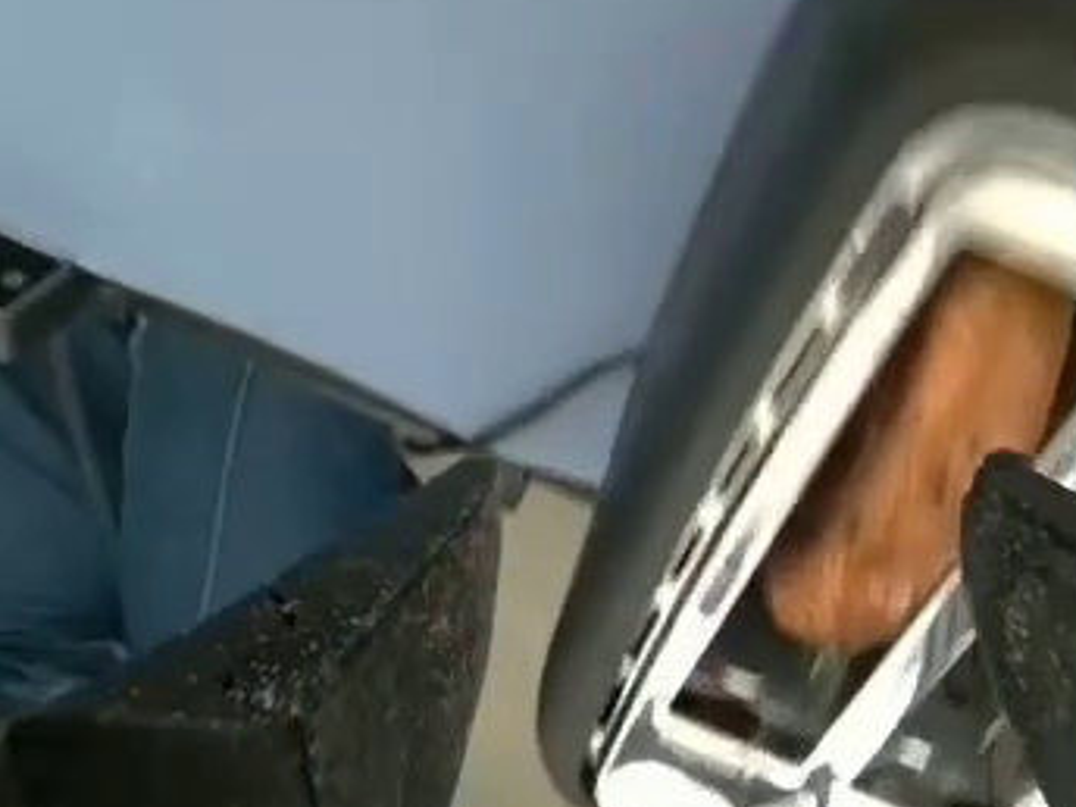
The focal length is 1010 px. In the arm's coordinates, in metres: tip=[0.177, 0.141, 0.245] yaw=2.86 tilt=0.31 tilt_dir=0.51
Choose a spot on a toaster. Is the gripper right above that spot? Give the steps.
Toaster: at (874, 98)
Where the gripper would land: (792, 173)
Error right in the image ≈ 0.012 m
Error up in the image ≈ 0.015 m
Image right, in the arm's axes = (cos(yaw), sin(yaw)) = (cos(2.86), sin(2.86)) = (-0.961, 0.278)
Image up, in the arm's axes = (-sin(yaw), cos(yaw)) = (-0.278, -0.961)
Move = error right × image right + error up × image up = 0.012 × (-0.961, 0.278) + 0.015 × (-0.278, -0.961) = (-0.016, -0.011) m
New position = tip + move = (0.177, 0.141) + (-0.016, -0.011) = (0.161, 0.130) m
Length of the move = √((-0.016)² + (-0.011)²) = 0.019 m
Lined up (within 0.02 m)? 0.019 < 0.02, so yes
